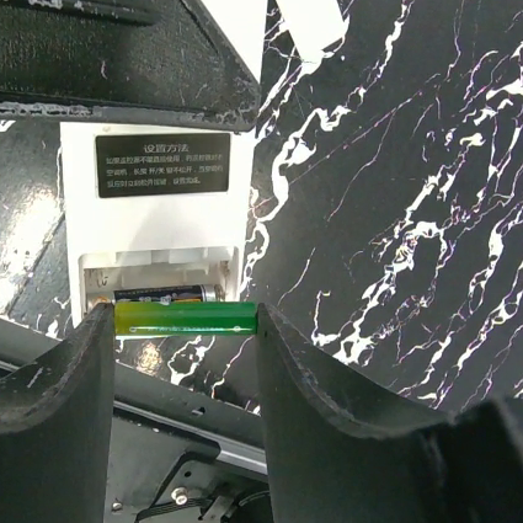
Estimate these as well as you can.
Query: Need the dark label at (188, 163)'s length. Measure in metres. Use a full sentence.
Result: The object referred to as the dark label at (188, 163) is roughly 0.037 meters long.
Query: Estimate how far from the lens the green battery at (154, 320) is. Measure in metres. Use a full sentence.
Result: The green battery at (154, 320) has a depth from the camera of 0.143 meters.
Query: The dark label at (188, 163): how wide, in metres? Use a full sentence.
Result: Width-wise, the dark label at (188, 163) comes in at 0.016 meters.
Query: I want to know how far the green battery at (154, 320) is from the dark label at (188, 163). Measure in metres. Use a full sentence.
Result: A string stretched from the green battery at (154, 320) to the dark label at (188, 163) would measure 0.047 meters.
